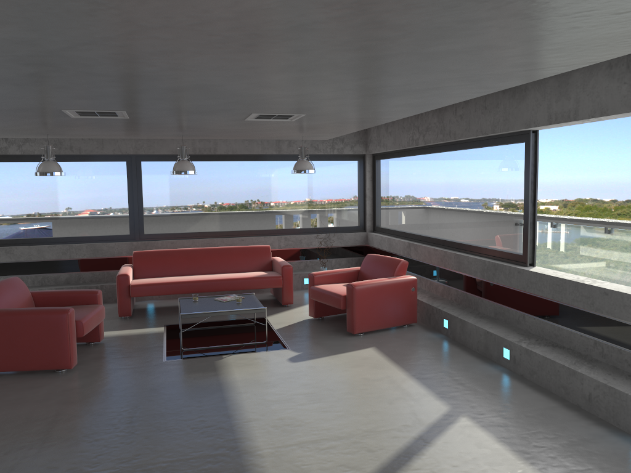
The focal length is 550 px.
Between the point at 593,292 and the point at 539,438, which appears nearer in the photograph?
the point at 539,438

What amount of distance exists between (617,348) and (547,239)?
475 cm

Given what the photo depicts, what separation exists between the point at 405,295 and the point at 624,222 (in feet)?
10.5

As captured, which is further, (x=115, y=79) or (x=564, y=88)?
(x=564, y=88)

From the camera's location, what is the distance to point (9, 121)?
19.5ft

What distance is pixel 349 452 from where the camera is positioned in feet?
12.8

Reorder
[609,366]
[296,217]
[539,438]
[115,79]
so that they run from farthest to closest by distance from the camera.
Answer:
1. [296,217]
2. [609,366]
3. [539,438]
4. [115,79]

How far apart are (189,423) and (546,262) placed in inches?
274

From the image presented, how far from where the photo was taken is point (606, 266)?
26.2ft

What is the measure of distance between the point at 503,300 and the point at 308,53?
169 inches

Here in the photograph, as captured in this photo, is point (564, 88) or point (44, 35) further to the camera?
point (564, 88)

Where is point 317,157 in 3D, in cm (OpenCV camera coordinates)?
(4, -148, 1021)

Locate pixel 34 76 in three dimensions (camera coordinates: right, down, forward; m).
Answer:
(-1.82, -1.04, 3.53)

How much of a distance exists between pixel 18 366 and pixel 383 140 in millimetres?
6518

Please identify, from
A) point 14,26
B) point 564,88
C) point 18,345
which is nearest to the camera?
point 14,26

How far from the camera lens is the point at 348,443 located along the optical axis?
4.05 m

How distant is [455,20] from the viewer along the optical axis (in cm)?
245

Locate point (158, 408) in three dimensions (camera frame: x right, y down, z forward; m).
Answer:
(-1.36, 1.49, 4.73)

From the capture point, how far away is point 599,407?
4.41 m

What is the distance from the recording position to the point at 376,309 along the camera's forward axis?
273 inches

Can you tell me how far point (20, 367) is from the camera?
5.61 m

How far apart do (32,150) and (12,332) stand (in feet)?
14.2

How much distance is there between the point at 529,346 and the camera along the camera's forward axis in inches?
211
